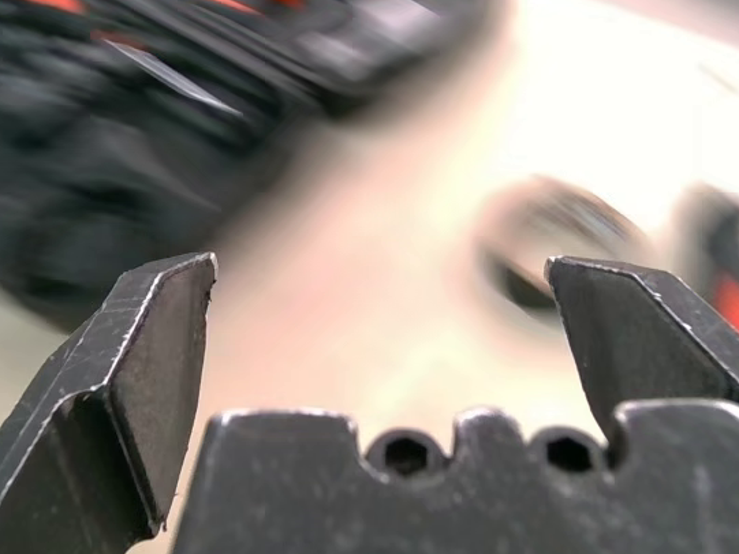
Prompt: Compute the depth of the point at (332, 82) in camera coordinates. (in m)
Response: It's roughly 0.237 meters from the lens.

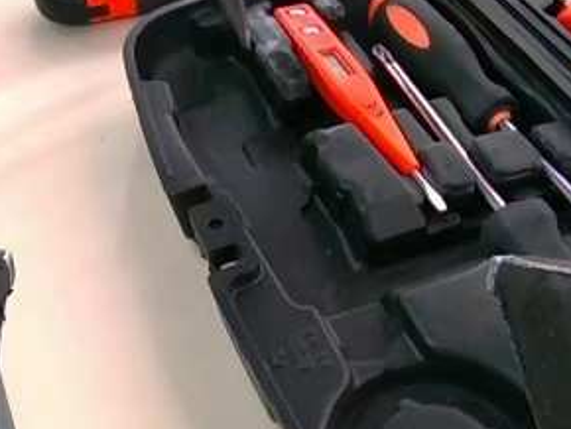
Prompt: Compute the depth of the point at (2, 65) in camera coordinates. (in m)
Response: It's roughly 0.348 meters from the lens.

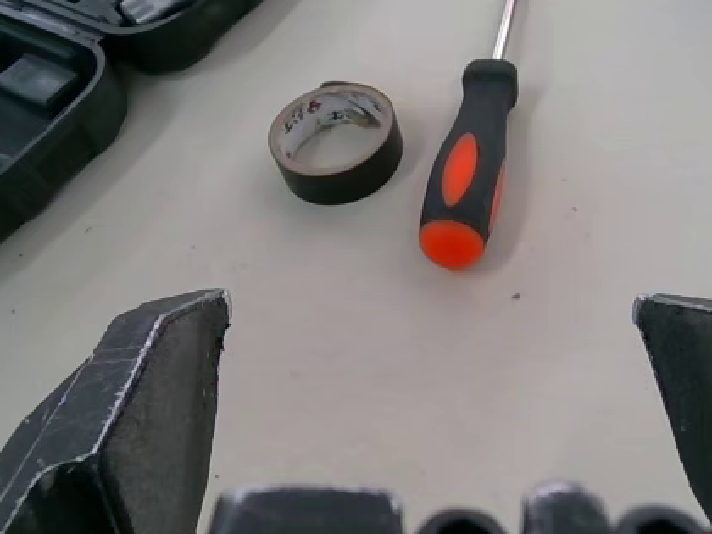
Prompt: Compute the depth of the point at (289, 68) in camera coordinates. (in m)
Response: It's roughly 0.312 meters from the lens.

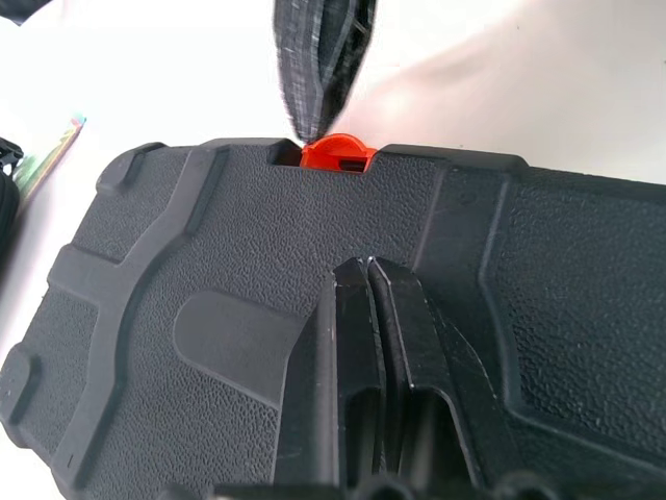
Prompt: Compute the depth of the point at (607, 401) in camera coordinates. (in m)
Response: It's roughly 0.079 meters from the lens.

